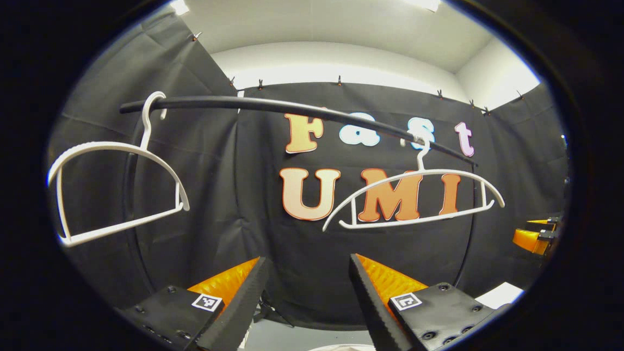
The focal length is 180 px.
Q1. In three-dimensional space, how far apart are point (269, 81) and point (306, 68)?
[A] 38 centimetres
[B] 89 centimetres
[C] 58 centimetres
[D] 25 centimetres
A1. [A]

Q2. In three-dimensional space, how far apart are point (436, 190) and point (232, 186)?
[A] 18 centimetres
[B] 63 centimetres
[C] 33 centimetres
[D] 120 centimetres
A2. [D]

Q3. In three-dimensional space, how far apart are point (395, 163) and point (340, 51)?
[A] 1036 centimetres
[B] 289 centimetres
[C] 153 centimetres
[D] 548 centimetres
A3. [C]

